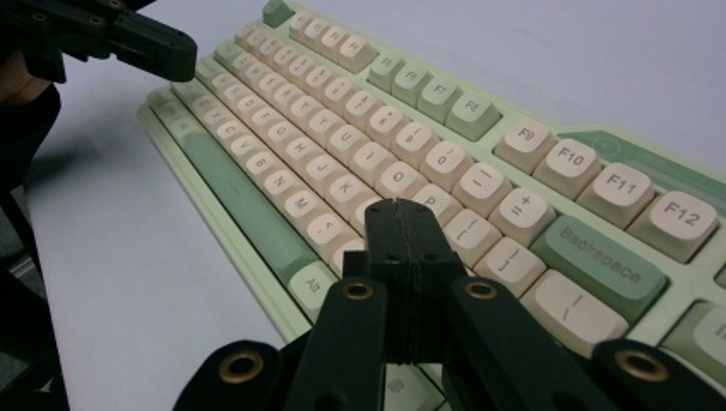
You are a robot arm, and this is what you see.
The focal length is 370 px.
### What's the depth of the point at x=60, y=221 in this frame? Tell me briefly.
Roughly 0.242 m from the viewpoint.

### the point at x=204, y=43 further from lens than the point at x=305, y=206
yes

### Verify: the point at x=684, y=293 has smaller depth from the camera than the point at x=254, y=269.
yes

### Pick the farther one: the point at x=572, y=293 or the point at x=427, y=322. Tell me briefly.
the point at x=572, y=293

